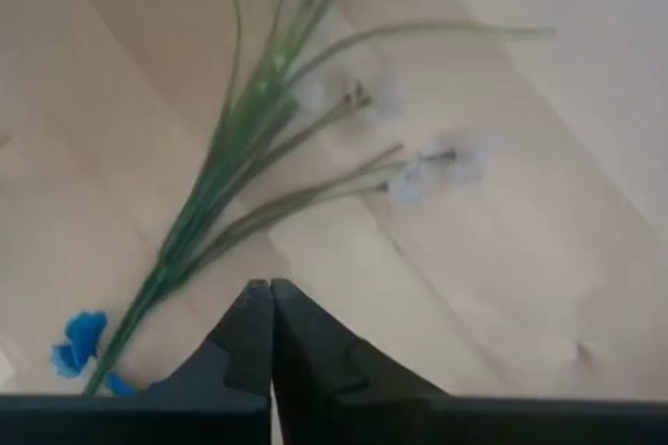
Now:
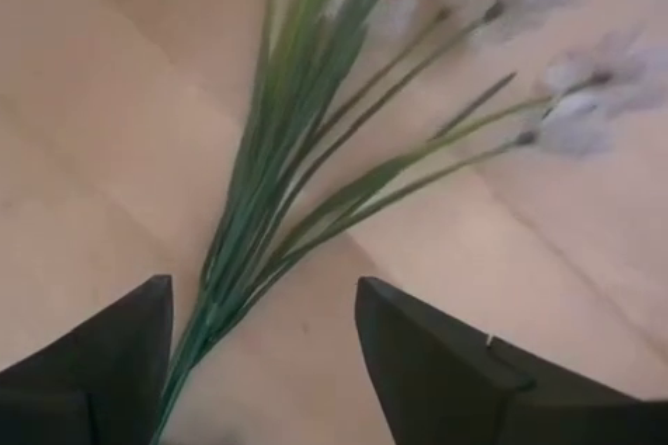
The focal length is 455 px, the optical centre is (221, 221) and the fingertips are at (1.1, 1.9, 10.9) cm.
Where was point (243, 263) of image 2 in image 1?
[189, 243]
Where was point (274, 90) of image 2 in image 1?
[229, 134]
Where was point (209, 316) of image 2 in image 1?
[161, 275]
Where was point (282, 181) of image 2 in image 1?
[226, 195]
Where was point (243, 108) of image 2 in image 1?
[208, 143]
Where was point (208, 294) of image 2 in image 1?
[162, 259]
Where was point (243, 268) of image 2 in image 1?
[189, 247]
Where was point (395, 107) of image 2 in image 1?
[312, 154]
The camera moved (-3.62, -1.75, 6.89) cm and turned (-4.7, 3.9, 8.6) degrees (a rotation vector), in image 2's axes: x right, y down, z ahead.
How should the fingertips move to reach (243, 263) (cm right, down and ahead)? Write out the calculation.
Same point in image 1: (189, 243)
Lens distortion: small
With the camera's turn undone = (189, 243) rotated by (4.7, -3.9, -8.6) degrees = (159, 213)
Disparity in x = 159 - 243 = -84 px
Pixels from centre = 159 - 221 = -62 px
Depth = (focal length * move right - pixels from centre * move ahead) / disparity = (455 * (-3.62) - (-62) * 6.89) / (-84) = (-1647.1 - (-427.18)) / (-84) = -1219.92 / (-84) = 14.5 cm
Right of the camera = (x - centre x) * depth / focal length = (243 - 221) * 14.5 / 455 = 0.7 cm
Down from the camera = (y - centre y) * depth / focal length = (263 - 221) * 14.5 / 455 = 1.3 cm
From the fingertips = (right, down, depth) - fingertips = (0.7, 1.3, 14.5) - (1.1, 1.9, 10.9) = (-0.4, -0.6, 3.6) cm
Would closing now pinch that exact spot? no
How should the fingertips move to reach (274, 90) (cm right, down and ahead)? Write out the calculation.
Same point in image 1: (229, 134)
Lens distortion: small
With the camera's turn undone = (229, 134) rotated by (4.7, -3.9, -8.6) degrees = (182, 97)
Disparity in x = 182 - 274 = -92 px
Pixels from centre = 182 - 221 = -39 px
Depth = (focal length * move right - pixels from centre * move ahead) / disparity = (455 * (-3.62) - (-39) * 6.89) / (-92) = (-1647.1 - (-268.71)) / (-92) = -1378.39 / (-92) = 15.0 cm
Right of the camera = (x - centre x) * depth / focal length = (274 - 221) * 15.0 / 455 = 1.7 cm
Down from the camera = (y - centre y) * depth / focal length = (90 - 221) * 15.0 / 455 = -4.3 cm
From the fingertips = (right, down, depth) - fingertips = (1.7, -4.3, 15.0) - (1.1, 1.9, 10.9) = (0.6, -6.2, 4.1) cm
Would closing now pinch that exact spot? no
